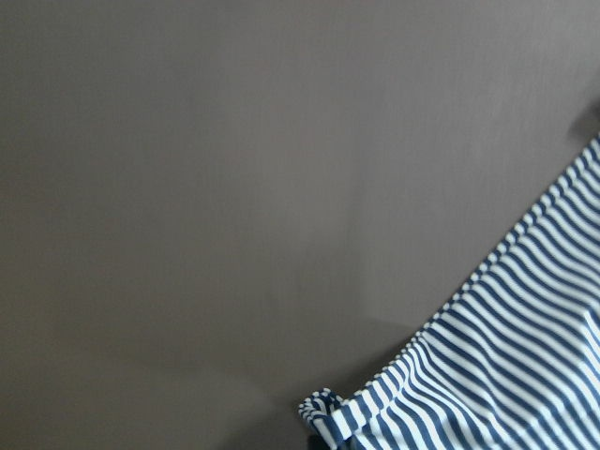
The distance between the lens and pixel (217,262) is 18.4 centimeters.
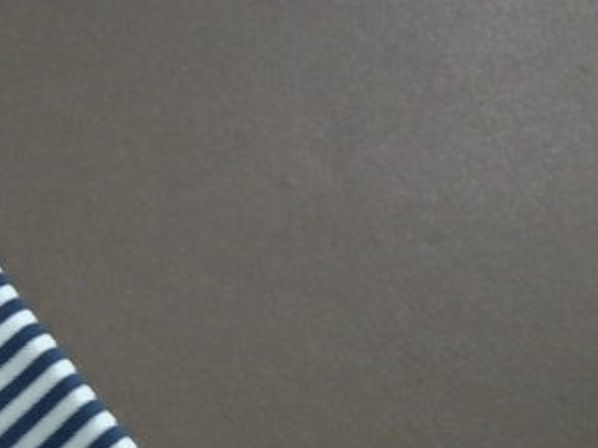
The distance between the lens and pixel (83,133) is 18.4 centimeters.
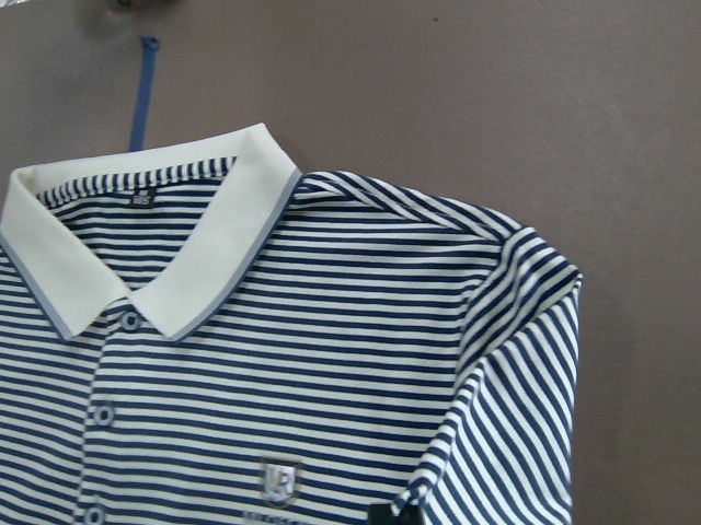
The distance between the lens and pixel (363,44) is 29.3 centimeters.
